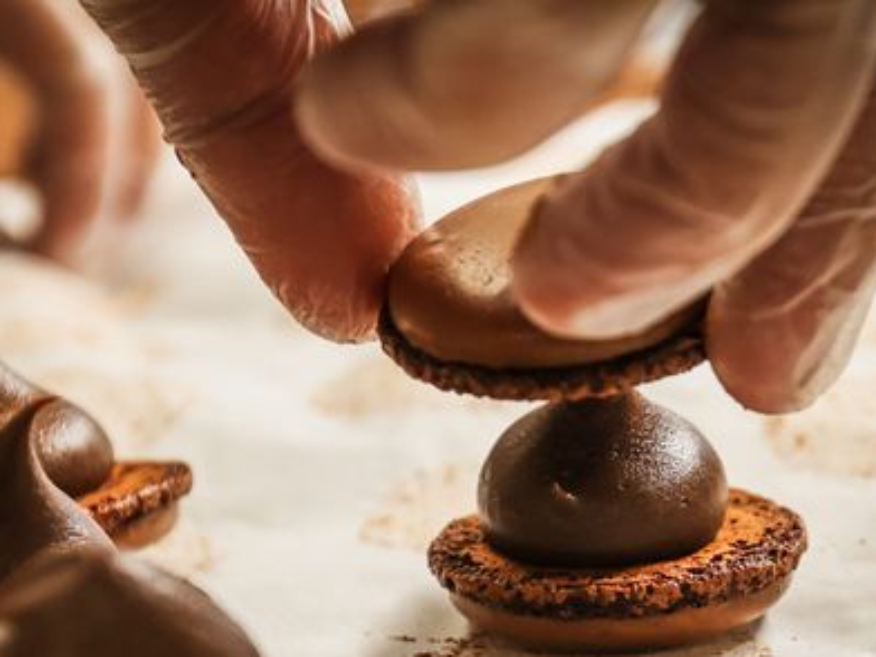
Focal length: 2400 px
Question: Find the distance between the round pastry disc @ <624, 593> and the camera. Measure in cm. Leave out the unit.
Answer: 26.8

Question: Camera distance of the cocoa-dusted pastry base @ <108, 503> (cm)? Leave out the unit.
Answer: 29.8

Question: Give me the direct distance from the round pastry disc @ <624, 593> to the cocoa-dusted pastry base @ <108, 503>. Measure in cm. Leave out the unit.
Answer: 6.9

Question: How much length does the round pastry disc @ <624, 593> have (cm)? Leave out the unit.
Answer: 3.9

